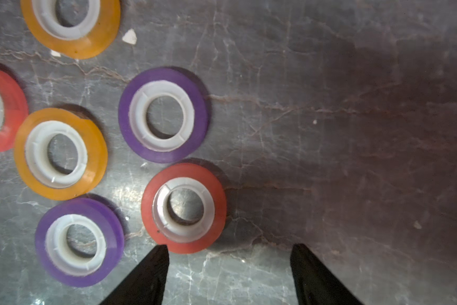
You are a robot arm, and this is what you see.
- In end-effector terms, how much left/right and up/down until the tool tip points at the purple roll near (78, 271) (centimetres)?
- 10.0 cm left, 3.0 cm down.
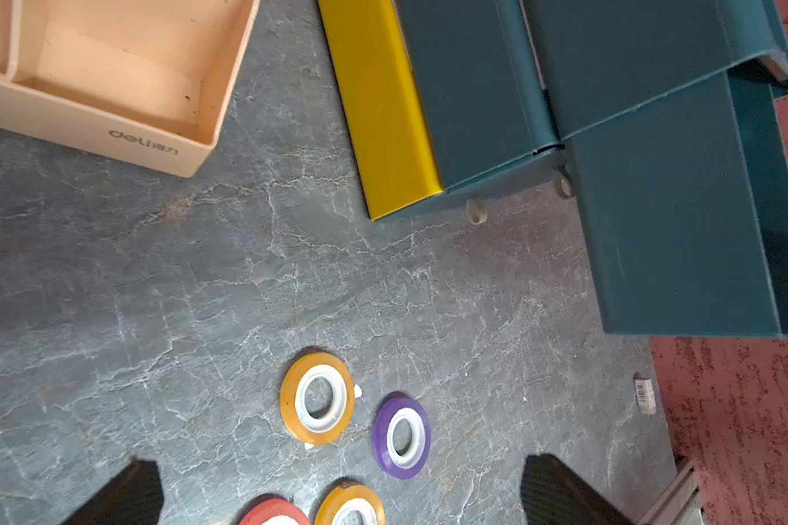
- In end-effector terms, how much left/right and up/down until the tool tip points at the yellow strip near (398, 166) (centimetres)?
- 4.0 cm right, 2.0 cm up.
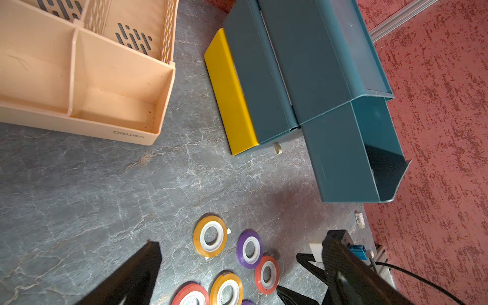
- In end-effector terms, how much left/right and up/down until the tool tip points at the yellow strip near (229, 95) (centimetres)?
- 2.1 cm left, 3.4 cm up.
